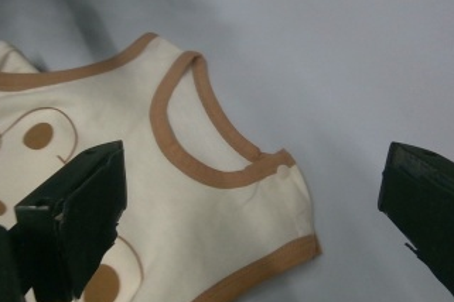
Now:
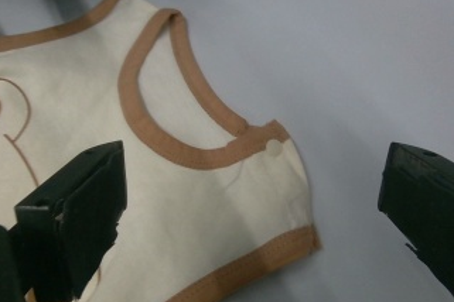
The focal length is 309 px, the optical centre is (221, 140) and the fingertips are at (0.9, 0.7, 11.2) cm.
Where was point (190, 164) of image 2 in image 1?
[213, 183]
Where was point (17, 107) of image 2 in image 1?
[66, 133]
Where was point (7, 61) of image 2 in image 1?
[56, 93]
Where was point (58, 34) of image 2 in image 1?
[98, 70]
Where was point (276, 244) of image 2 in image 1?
[286, 250]
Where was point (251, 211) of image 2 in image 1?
[265, 222]
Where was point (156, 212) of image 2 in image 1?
[187, 223]
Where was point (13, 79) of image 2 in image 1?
[62, 109]
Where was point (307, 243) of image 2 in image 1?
[311, 249]
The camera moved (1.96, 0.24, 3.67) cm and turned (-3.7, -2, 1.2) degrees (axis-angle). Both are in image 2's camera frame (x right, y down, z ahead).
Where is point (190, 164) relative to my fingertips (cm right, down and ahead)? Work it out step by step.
Same point in image 1: (213, 183)
Lens distortion: small
With the camera's turn undone = (213, 183) rotated by (3.7, 2, -1.2) degrees = (224, 163)
Disparity in x = 224 - 190 = 34 px
Pixels from centre = 224 - 221 = 3 px
Depth = (focal length · move right - pixels from centre · move ahead) / disparity = (309 · 1.96 - 3 · 3.67) / 34 = (605.64 - 11.01) / 34 = 594.63 / 34 = 17.5 cm
Right of the camera = (x - centre x) · depth / focal length = (190 - 221) · 17.5 / 309 = -1.8 cm
Down from the camera = (y - centre y) · depth / focal length = (164 - 140) · 17.5 / 309 = 1.4 cm
Offset = (right, down, depth) - fingertips = (-1.8, 1.4, 17.5) - (0.9, 0.7, 11.2) = (-2.7, 0.7, 6.3) cm
Between the fingers? no
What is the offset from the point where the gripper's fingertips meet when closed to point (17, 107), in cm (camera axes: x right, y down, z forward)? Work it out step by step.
Same point in image 1: (66, 133)
Lens distortion: small
With the camera's turn undone = (66, 133) rotated by (3.7, 2, -1.2) degrees = (78, 116)
Disparity in x = 78 - 17 = 61 px
Pixels from centre = 78 - 221 = -143 px
Depth = (focal length · move right - pixels from centre · move ahead) / disparity = (309 · 1.96 - (-143) · 3.67) / 61 = (605.64 - (-524.81)) / 61 = 1130.45 / 61 = 18.5 cm
Right of the camera = (x - centre x) · depth / focal length = (17 - 221) · 18.5 / 309 = -12.2 cm
Down from the camera = (y - centre y) · depth / focal length = (107 - 140) · 18.5 / 309 = -2.0 cm
Offset = (right, down, depth) - fingertips = (-12.2, -2.0, 18.5) - (0.9, 0.7, 11.2) = (-13.1, -2.7, 7.3) cm
Between the fingers? no
